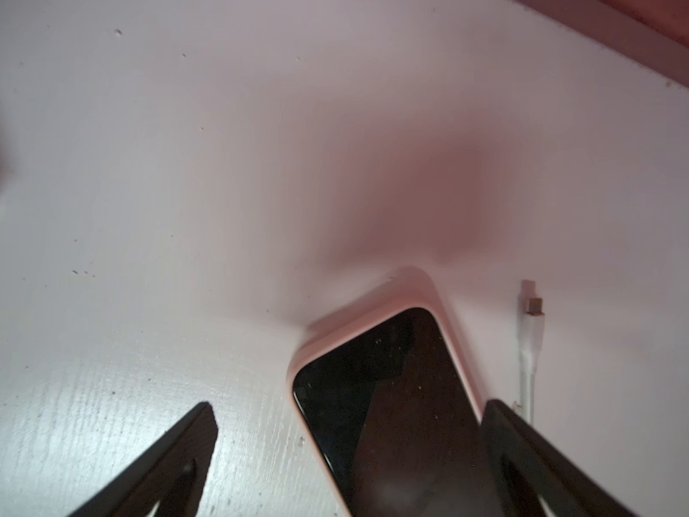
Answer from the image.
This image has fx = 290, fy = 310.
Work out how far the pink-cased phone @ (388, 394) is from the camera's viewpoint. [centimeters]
Roughly 13.7 centimeters
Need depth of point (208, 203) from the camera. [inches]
Roughly 4.9 inches
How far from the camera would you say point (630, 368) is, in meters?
Roughly 0.166 meters
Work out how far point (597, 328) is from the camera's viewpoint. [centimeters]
Roughly 16.1 centimeters
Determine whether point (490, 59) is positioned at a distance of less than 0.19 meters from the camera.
Yes
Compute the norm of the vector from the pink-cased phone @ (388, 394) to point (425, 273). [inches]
Roughly 2.2 inches
